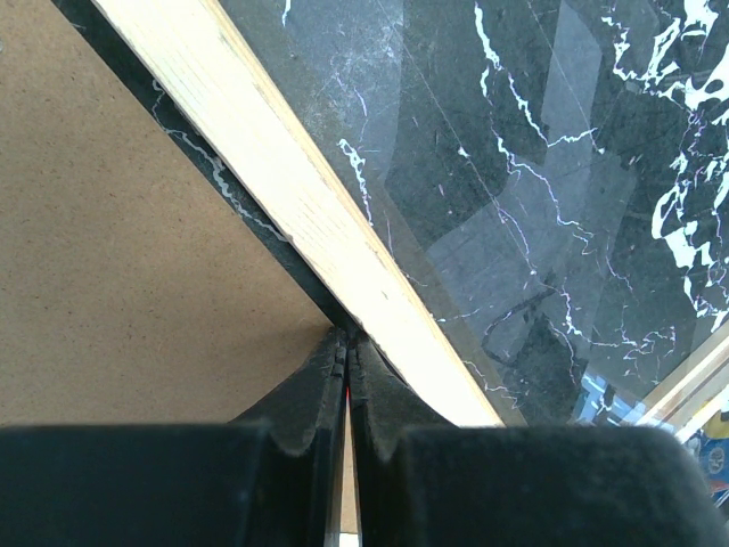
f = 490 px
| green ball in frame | no |
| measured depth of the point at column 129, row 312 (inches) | 4.6 |
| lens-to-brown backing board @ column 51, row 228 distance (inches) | 4.0 |
